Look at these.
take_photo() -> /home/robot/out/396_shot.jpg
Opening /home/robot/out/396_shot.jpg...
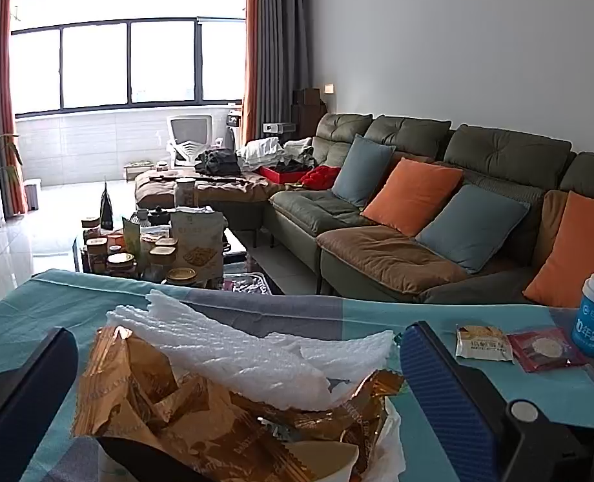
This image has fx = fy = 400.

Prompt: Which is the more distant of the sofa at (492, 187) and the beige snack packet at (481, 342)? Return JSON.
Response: {"result": "sofa"}

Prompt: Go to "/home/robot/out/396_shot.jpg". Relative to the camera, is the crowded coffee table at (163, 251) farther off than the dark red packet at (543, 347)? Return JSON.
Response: {"result": true}

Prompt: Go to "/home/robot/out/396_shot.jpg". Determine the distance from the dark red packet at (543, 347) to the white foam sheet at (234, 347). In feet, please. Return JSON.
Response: {"result_ft": 1.1}

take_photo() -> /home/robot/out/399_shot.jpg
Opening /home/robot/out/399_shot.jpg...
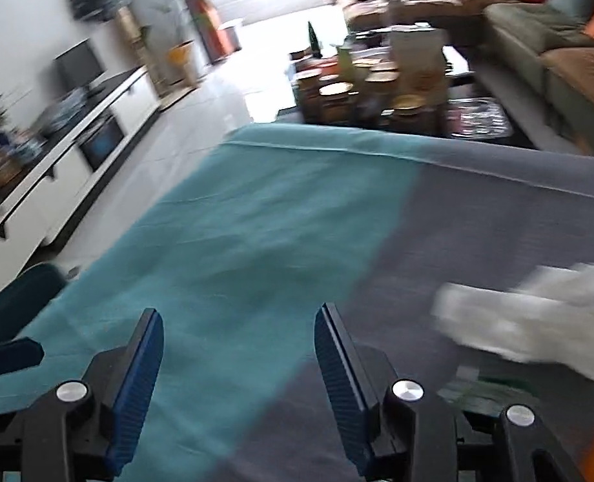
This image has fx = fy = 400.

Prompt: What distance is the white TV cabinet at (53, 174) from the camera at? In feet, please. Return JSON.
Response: {"result_ft": 5.7}

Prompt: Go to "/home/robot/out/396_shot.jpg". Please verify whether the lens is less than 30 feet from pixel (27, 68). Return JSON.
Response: {"result": true}

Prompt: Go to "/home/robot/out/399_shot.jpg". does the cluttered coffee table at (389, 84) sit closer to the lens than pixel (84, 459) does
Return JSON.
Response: {"result": false}

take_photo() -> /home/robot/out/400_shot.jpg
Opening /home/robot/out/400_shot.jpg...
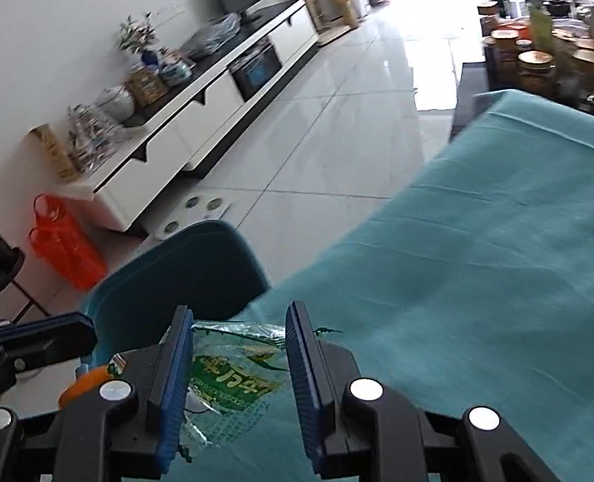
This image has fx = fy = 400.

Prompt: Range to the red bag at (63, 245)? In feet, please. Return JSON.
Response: {"result_ft": 4.7}

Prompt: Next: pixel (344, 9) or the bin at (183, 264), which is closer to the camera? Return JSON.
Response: {"result": "bin at (183, 264)"}

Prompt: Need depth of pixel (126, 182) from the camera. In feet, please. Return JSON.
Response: {"result_ft": 5.1}

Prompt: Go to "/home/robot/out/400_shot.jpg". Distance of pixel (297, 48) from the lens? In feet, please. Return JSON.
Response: {"result_ft": 8.1}

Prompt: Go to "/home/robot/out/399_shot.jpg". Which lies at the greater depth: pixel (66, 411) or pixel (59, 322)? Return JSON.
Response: {"result": "pixel (59, 322)"}

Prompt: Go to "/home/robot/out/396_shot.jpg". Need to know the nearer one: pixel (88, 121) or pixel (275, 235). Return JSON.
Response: {"result": "pixel (275, 235)"}

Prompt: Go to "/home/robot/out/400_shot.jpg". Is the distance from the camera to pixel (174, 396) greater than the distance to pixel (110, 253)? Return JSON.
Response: {"result": false}

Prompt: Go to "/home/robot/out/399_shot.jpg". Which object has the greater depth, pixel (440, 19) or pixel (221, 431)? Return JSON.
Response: {"result": "pixel (440, 19)"}

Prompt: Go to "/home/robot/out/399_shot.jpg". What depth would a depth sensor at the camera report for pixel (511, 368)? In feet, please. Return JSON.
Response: {"result_ft": 0.6}

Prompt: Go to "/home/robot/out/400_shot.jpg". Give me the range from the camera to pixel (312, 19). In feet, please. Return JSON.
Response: {"result_ft": 8.8}

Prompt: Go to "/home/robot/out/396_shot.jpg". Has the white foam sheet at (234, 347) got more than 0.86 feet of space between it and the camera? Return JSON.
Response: {"result": false}

